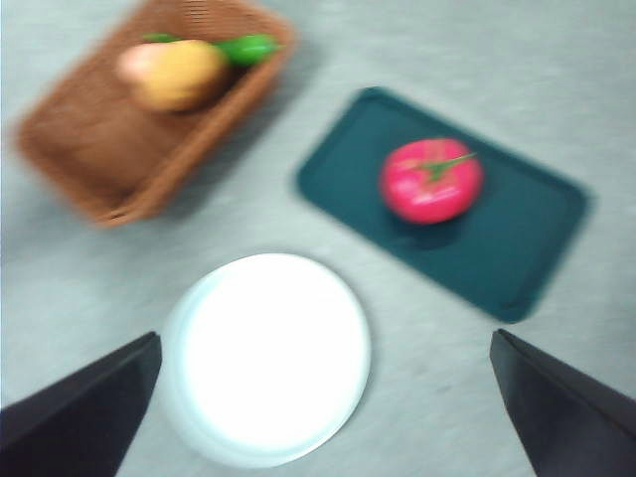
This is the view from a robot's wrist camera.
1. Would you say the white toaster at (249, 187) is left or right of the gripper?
The camera can't see the white toaster from here.
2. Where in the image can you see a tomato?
(432, 179)
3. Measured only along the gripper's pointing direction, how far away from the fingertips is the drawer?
I'd need a view that shows the drawer, and this one doesn't.
